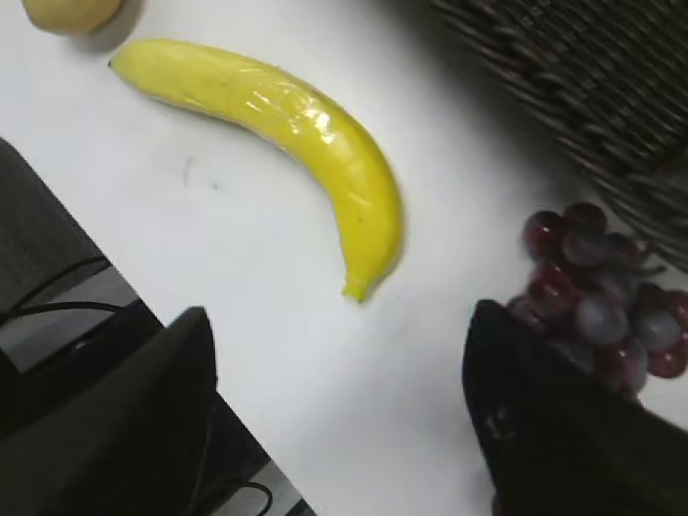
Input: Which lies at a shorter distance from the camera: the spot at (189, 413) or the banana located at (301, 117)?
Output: the spot at (189, 413)
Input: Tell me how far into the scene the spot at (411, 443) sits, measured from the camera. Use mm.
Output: approx. 264 mm
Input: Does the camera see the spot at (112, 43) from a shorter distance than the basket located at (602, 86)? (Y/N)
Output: N
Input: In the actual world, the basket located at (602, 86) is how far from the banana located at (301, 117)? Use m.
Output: approx. 0.14 m
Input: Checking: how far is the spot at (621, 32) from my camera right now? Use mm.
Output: approx. 239 mm
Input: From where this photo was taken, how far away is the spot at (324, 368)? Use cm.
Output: approx. 27 cm
